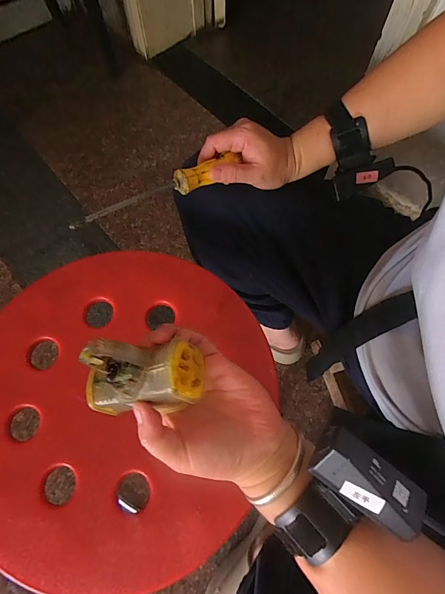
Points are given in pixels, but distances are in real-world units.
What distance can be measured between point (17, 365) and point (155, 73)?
1.14m

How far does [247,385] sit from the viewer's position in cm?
25.9

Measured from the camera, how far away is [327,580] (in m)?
0.22

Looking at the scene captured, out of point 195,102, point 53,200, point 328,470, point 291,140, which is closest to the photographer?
point 328,470

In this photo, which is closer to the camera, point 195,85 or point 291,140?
point 291,140

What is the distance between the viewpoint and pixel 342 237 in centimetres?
43.8

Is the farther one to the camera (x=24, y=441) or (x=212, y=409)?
(x=24, y=441)

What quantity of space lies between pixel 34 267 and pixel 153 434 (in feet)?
2.57

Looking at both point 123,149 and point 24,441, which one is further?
point 123,149

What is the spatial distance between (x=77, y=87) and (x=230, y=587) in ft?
4.43

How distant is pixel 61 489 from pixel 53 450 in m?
0.03

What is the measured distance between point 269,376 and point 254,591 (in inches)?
7.27

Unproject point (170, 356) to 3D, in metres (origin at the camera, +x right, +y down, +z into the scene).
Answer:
(-0.034, 0.039, 0.221)

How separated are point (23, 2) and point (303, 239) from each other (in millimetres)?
1367

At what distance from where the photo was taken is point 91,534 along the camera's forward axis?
11.07 inches

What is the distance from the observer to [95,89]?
1.10 meters

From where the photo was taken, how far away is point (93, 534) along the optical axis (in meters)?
0.28

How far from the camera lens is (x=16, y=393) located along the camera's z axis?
0.33 meters

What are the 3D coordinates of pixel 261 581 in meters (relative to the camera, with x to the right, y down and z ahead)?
(0.035, 0.255, 0.305)

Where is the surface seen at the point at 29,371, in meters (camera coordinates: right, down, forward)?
(-0.189, 0.073, 0.334)

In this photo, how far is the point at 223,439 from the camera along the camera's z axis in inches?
9.38

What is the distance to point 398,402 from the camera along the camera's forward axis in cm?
32.9

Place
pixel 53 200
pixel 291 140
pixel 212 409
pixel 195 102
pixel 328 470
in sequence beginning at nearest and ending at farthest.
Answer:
pixel 328 470 → pixel 212 409 → pixel 291 140 → pixel 53 200 → pixel 195 102
